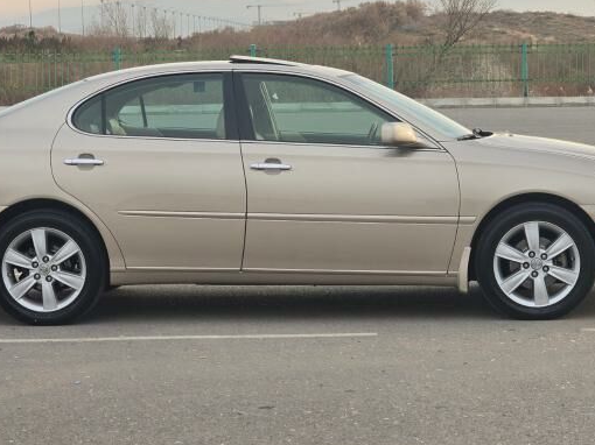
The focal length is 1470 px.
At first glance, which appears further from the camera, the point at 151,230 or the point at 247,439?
the point at 151,230

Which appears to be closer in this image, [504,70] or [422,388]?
[422,388]

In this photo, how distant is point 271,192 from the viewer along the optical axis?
8.54 meters

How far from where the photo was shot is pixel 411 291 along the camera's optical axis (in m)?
9.86

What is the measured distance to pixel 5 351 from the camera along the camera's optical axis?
8.00 meters

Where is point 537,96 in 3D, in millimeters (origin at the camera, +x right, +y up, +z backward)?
(6585, 3477, -40490)

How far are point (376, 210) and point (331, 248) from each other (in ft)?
1.12

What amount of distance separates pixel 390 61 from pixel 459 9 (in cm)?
1160

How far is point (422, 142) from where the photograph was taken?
8596 millimetres

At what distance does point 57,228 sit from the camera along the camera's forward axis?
865 centimetres

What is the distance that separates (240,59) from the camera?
29.4 feet

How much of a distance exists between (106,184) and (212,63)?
1009mm

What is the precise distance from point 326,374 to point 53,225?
223cm

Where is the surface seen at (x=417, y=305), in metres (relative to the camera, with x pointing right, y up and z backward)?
(0.75, -0.53, -9.29)

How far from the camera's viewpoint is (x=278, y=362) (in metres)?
7.56

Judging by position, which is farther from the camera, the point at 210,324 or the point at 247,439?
the point at 210,324

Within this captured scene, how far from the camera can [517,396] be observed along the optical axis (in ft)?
22.1

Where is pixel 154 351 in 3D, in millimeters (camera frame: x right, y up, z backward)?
(-770, -695, -7943)

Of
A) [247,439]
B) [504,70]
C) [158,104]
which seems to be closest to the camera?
[247,439]

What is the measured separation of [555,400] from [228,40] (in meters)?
53.9

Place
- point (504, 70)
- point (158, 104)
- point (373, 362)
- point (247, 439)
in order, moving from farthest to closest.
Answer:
point (504, 70), point (158, 104), point (373, 362), point (247, 439)

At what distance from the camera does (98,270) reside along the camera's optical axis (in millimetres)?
8650

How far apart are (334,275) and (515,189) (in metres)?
1.16
